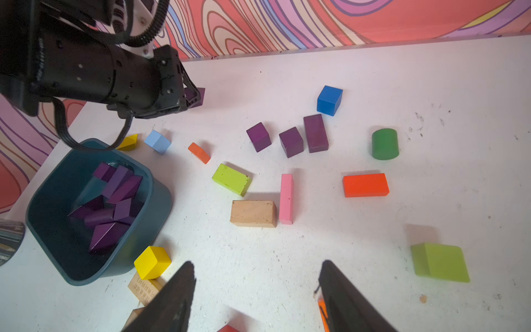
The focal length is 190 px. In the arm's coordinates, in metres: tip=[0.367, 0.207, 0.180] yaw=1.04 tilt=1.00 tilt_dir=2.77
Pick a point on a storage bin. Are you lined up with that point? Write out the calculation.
Storage bin: at (150, 218)
Going straight down, the gripper lands at: (288, 276)
Gap right in the image ≈ -0.193 m
Gap up in the image ≈ 0.068 m
Image right, in the arm's axes = (cos(yaw), sin(yaw)) = (cos(1.04), sin(1.04)) = (0.506, 0.862)
Image up, in the arm's axes = (-sin(yaw), cos(yaw)) = (-0.862, 0.506)
Move = gap right × image right + gap up × image up = -0.193 × (0.506, 0.862) + 0.068 × (-0.862, 0.506) = (-0.156, -0.132) m
Goal = tip + move = (0.367, 0.207) + (-0.156, -0.132) = (0.211, 0.075) m
Distance to move = √((-0.156)² + (-0.132)²) = 0.204 m
Lined up (within 0.02 m)? 0.204 ≥ 0.02, so no
